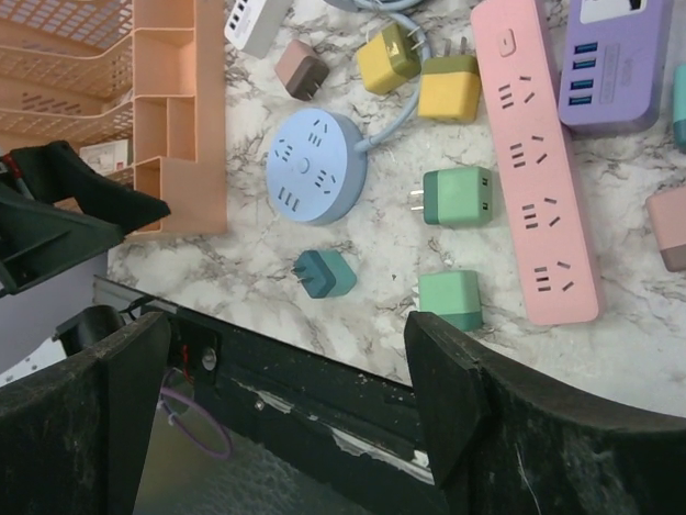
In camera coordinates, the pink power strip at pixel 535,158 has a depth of 32 cm.
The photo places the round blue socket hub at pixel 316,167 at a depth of 44 cm.
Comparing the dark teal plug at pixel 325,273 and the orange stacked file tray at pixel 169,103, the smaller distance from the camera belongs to the dark teal plug.
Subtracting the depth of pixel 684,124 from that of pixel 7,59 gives 34 cm.
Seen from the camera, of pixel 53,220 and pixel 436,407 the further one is pixel 53,220.
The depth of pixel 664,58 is 29 cm.
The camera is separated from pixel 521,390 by 8 cm.
